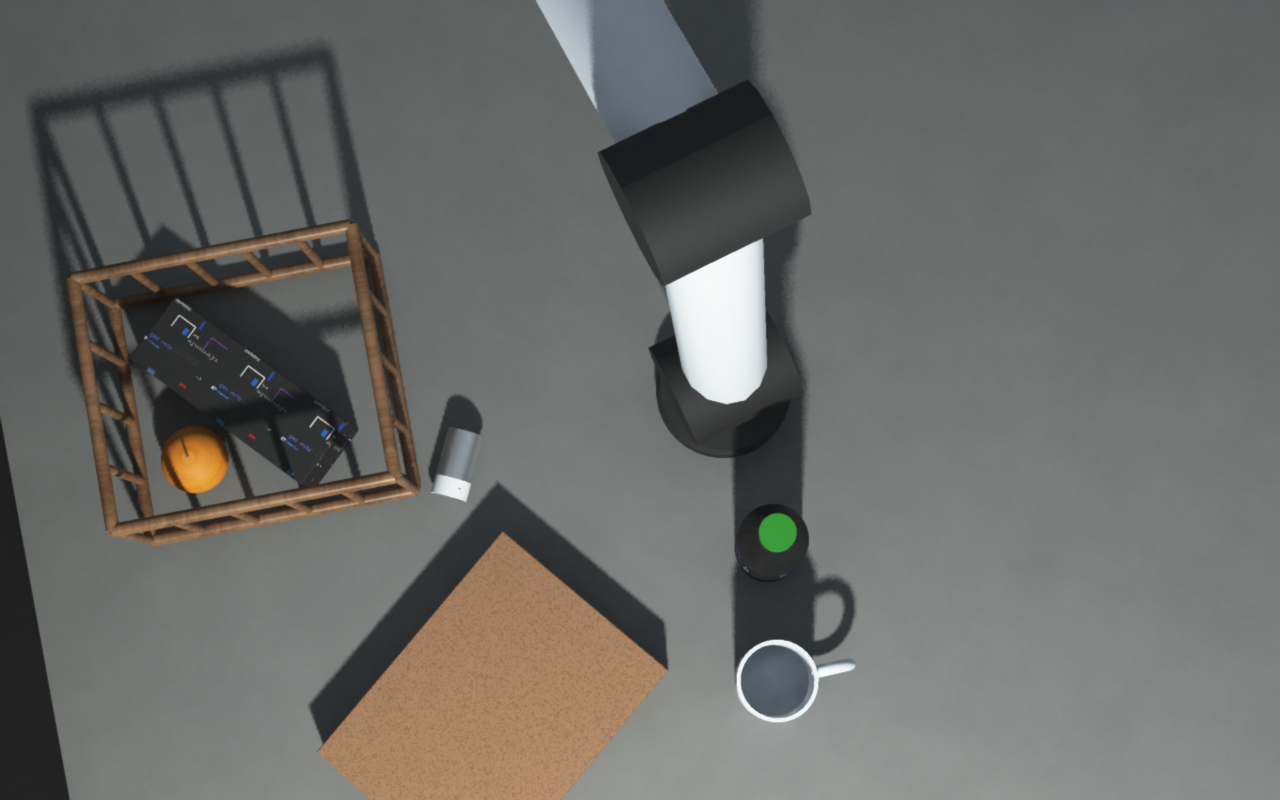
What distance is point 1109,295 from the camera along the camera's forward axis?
6.504 ft

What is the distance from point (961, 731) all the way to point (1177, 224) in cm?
50.3

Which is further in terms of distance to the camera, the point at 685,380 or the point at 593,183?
the point at 593,183

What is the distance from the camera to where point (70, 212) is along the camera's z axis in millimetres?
2015

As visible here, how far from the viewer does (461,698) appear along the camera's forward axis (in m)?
1.903

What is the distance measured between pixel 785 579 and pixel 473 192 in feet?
1.499

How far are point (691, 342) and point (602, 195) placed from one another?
42.0cm

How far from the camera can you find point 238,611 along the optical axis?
6.445 ft

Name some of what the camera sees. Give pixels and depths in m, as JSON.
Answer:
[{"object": "battery", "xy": [457, 464], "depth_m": 1.944}, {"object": "box", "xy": [243, 393], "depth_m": 1.923}]

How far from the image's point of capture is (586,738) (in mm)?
1896

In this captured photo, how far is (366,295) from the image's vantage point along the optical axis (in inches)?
72.87

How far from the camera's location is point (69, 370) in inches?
78.58

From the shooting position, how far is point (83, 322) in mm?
1854

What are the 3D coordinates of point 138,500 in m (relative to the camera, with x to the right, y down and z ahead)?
(-0.454, 0.091, 1.969)

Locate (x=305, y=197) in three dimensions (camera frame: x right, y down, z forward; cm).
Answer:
(-31.0, -18.7, 201.1)

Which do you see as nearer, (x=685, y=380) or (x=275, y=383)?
(x=685, y=380)

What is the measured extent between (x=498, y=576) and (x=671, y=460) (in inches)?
7.57
